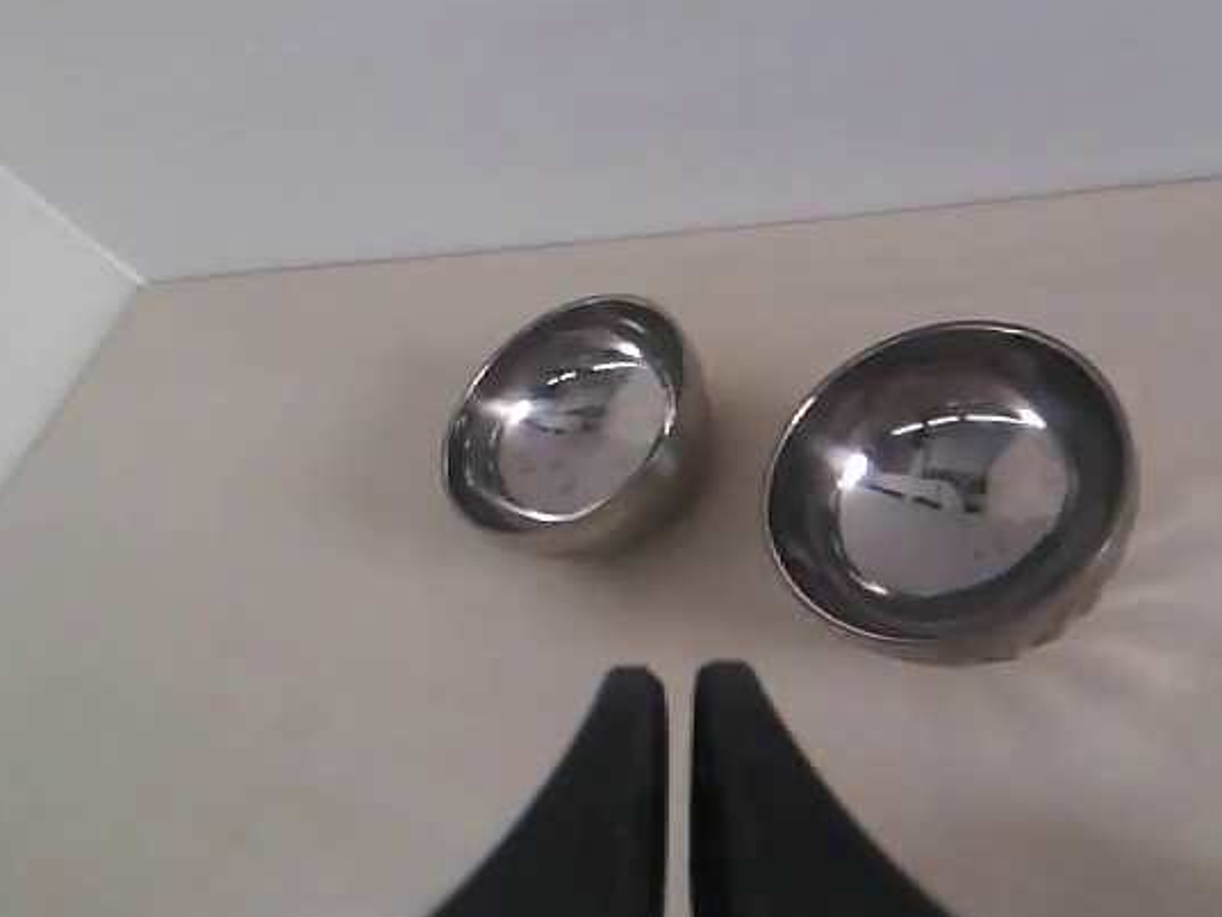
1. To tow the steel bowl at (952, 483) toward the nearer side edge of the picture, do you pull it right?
yes
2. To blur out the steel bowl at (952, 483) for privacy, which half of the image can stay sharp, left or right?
left
